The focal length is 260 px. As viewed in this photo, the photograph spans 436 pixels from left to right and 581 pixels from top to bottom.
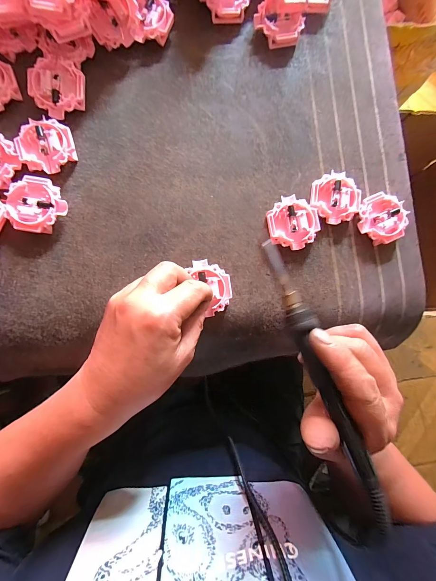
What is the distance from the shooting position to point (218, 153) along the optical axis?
0.937 feet

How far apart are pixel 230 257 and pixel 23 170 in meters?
0.223

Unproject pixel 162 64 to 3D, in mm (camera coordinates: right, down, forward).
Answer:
(-61, -247, 290)

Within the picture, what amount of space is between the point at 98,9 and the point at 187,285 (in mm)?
299

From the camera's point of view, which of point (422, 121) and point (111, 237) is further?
point (422, 121)

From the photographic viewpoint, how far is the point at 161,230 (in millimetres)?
273

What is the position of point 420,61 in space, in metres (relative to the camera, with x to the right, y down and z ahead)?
(0.459, -0.520, 0.601)

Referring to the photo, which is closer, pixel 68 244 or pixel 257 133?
pixel 68 244

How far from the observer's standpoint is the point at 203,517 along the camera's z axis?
246 mm

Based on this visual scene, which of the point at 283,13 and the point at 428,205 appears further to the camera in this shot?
the point at 428,205

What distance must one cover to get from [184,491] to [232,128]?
1.281ft

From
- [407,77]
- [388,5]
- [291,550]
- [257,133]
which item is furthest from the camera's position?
[388,5]

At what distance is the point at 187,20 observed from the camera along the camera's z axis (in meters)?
0.296

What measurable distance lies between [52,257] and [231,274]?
0.590ft

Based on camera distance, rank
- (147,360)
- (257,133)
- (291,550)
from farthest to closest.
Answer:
1. (257,133)
2. (291,550)
3. (147,360)

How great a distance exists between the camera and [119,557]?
0.660 feet

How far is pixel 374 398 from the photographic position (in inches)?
6.32

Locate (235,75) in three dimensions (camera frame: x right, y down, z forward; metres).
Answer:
(0.020, -0.240, 0.296)

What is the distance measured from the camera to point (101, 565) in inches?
7.69

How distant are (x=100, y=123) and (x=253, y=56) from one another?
0.618 feet

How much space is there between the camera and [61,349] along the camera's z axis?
265 millimetres

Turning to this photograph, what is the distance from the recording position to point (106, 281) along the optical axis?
26.4 cm

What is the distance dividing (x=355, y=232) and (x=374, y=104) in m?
0.157
